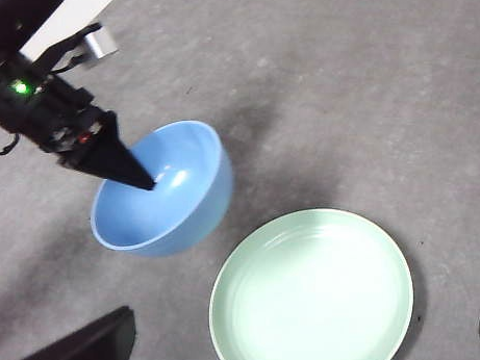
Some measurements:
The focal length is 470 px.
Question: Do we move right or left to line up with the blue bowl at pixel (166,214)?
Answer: left

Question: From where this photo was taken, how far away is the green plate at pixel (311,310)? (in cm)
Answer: about 46.1 centimeters

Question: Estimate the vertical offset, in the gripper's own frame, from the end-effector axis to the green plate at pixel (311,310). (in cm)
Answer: down 18.9 centimeters

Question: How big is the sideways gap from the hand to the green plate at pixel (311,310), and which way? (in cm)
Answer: right 0.4 centimeters

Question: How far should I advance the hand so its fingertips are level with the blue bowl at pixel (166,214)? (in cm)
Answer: about 31.6 centimeters

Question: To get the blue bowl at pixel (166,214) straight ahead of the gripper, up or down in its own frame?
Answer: down

